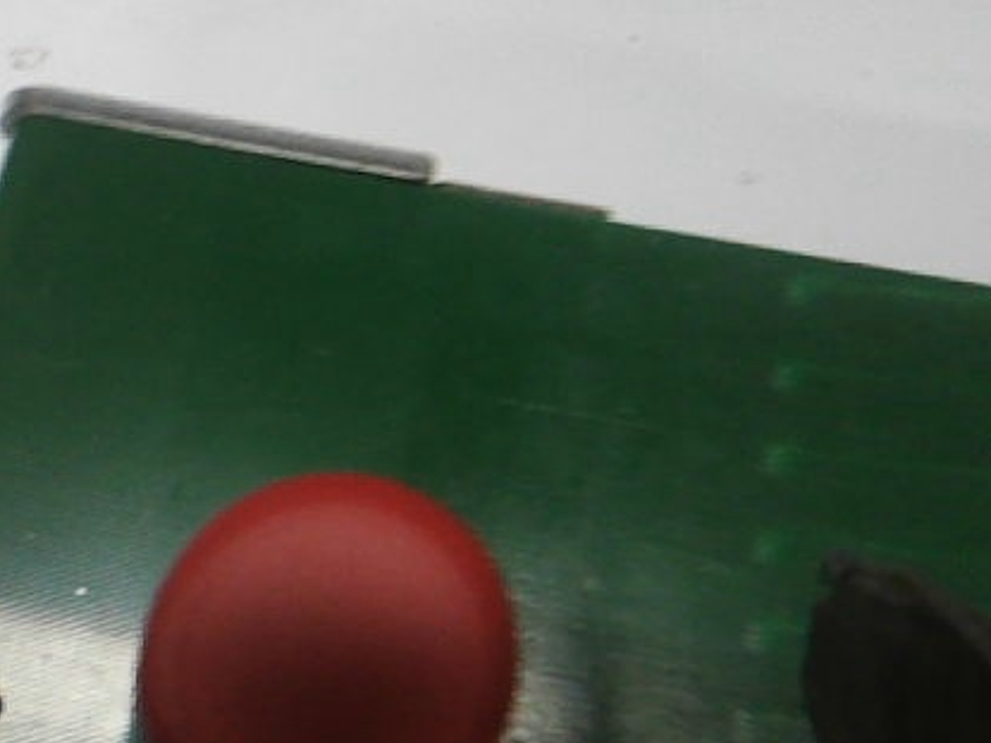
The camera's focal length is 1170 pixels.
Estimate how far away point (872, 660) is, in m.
0.098
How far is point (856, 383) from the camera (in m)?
0.204
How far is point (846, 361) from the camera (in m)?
0.204
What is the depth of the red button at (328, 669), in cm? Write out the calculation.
Physical size ≈ 4.1 cm
Opposite edges: (149, 633), (507, 705)
Size in pixels = √((507 − 149)² + (705 − 633)²) = 365 px
Distance from the camera = focal length × physical size ÷ size in pixels = 1170 × 4.1 ÷ 365 = 13.1 cm
